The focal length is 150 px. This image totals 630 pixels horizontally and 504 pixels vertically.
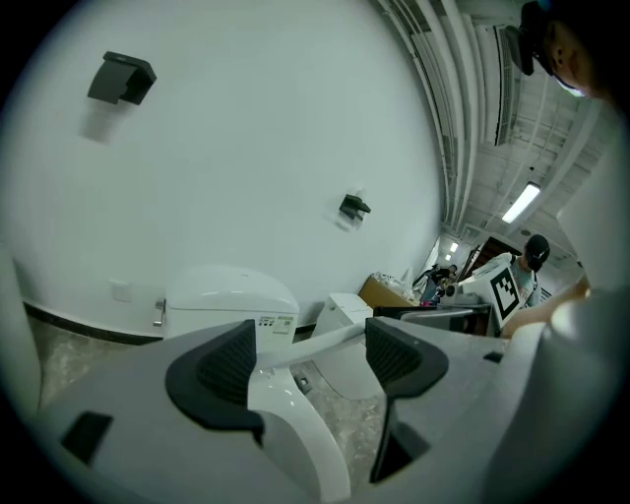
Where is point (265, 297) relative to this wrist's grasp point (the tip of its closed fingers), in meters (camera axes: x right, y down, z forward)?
(-0.141, 0.080, 0.274)

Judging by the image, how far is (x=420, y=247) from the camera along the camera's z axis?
2699 millimetres

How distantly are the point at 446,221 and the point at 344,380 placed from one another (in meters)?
4.475

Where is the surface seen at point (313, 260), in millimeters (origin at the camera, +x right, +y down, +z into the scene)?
(-3, 70, 894)

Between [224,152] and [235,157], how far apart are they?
0.041 meters

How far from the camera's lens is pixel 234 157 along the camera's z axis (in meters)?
0.431

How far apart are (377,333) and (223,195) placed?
1.916 feet

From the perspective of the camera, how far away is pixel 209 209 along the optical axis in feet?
1.498

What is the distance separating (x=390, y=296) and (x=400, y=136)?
1.399 m

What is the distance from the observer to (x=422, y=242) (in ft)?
8.623

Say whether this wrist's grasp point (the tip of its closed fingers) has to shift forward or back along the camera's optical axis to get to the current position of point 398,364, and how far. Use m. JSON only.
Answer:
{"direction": "back", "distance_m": 0.058}

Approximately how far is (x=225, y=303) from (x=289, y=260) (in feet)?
1.572

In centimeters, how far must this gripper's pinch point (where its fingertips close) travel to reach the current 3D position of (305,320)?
116.4

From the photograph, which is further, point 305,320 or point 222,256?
point 305,320

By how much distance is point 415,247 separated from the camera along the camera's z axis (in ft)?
7.793

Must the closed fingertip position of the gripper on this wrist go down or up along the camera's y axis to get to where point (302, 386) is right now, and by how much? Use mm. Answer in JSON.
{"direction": "down", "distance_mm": 421}

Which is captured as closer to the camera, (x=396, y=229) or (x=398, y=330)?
(x=398, y=330)

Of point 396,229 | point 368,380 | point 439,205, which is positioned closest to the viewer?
point 368,380

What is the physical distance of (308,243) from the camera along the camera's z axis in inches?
31.96

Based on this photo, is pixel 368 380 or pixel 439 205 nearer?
pixel 368 380

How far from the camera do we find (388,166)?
0.949m

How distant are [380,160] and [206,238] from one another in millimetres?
1096

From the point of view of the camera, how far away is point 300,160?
580mm

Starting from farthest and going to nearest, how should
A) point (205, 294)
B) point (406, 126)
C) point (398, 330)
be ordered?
point (406, 126), point (205, 294), point (398, 330)

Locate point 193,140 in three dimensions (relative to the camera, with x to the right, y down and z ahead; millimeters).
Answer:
(-380, -343, 327)

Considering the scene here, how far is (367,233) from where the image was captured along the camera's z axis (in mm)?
1141

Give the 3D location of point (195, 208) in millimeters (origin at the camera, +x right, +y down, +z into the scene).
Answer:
(-409, -141, 425)
